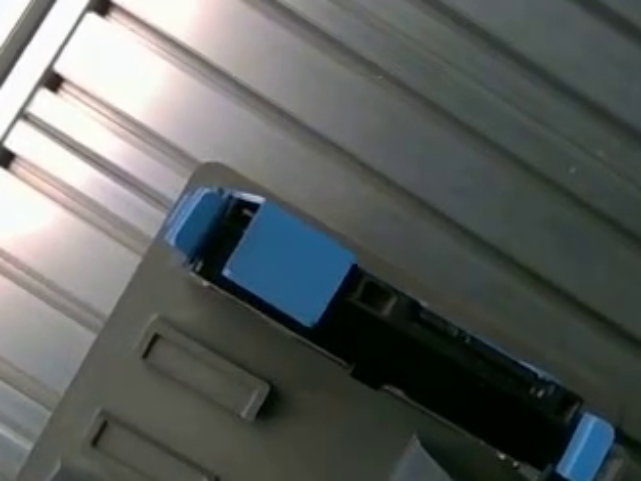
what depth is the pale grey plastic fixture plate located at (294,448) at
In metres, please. Around 0.336 metres.
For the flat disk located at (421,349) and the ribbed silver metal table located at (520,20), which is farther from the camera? The ribbed silver metal table is farther.
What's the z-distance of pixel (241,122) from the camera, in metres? Approximately 0.341 metres.
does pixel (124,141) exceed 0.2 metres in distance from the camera yes
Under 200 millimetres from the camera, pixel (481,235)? no
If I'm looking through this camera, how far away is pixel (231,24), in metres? Approximately 0.341 metres.
